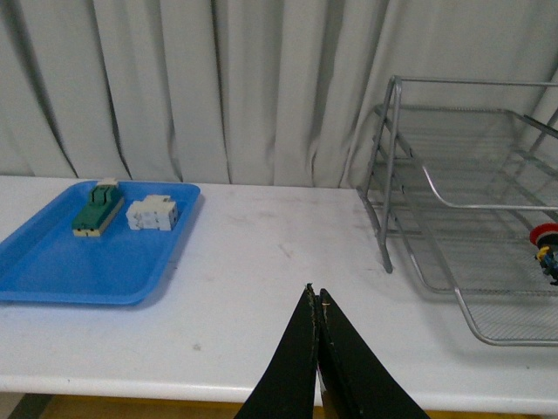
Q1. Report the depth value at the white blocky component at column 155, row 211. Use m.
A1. 0.611 m from the camera.

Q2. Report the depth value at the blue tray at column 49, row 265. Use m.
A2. 0.533 m from the camera.

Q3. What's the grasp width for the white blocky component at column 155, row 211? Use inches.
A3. 3.4 in, roughly.

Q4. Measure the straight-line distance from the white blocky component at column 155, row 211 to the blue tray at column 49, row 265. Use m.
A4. Roughly 0.180 m in a straight line.

